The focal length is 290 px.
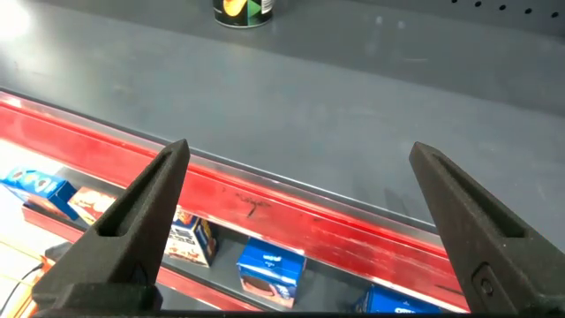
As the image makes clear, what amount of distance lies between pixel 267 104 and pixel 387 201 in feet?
0.36

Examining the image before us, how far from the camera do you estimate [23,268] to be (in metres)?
0.89

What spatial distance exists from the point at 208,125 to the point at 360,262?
13.6 centimetres

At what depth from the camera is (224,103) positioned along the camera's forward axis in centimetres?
22.0

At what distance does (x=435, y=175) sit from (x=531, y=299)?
4.8 cm

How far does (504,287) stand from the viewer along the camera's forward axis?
7.2 centimetres

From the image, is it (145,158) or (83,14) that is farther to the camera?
(83,14)

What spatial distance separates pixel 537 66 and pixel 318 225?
0.26 meters

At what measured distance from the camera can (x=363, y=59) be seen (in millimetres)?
261

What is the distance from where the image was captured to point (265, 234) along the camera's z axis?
19.5cm

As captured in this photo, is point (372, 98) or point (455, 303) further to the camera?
point (372, 98)

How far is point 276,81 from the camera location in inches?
9.35

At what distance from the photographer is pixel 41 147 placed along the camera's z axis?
0.23 m

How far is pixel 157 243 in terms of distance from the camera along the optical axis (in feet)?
0.29

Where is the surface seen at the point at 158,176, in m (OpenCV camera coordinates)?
(-0.042, 0.006, 0.100)

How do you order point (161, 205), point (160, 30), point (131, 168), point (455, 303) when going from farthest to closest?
point (160, 30)
point (131, 168)
point (455, 303)
point (161, 205)

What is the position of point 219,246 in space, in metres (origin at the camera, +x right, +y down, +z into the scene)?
(-0.115, 0.163, 0.542)

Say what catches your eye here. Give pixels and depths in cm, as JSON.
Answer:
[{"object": "red shelf lip", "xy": [264, 208], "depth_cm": 17.9}]
